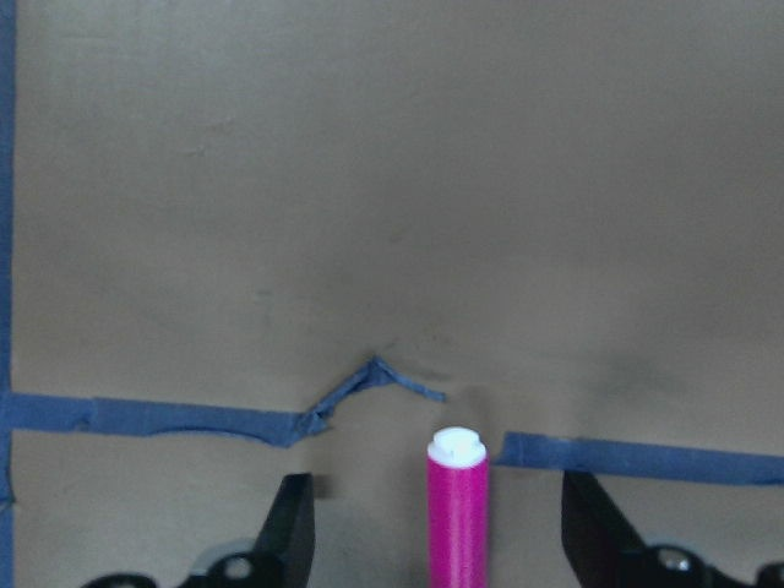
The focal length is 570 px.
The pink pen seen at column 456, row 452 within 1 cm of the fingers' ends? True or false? False
